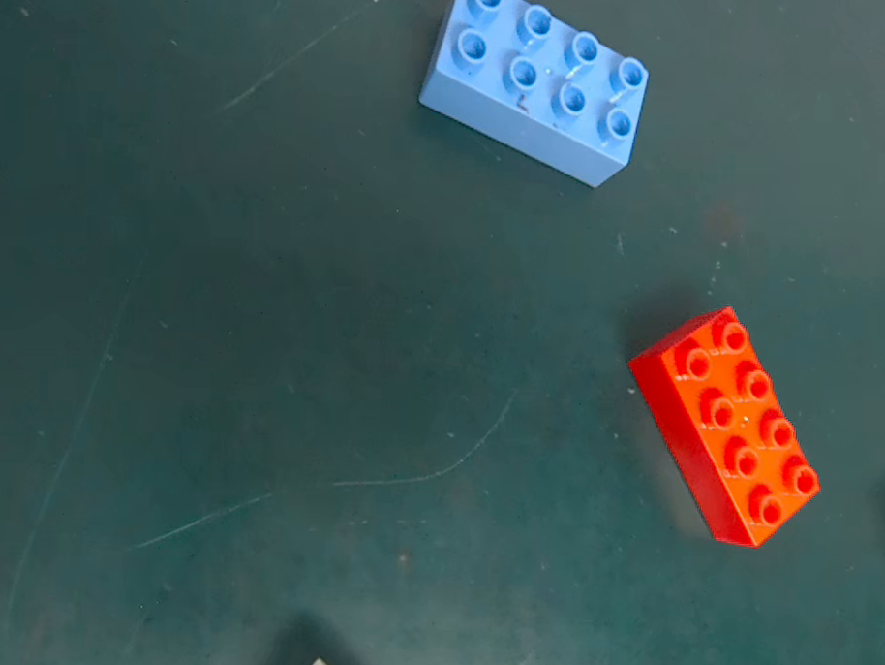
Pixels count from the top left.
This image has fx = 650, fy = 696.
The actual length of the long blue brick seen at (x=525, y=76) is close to 6.2 cm.
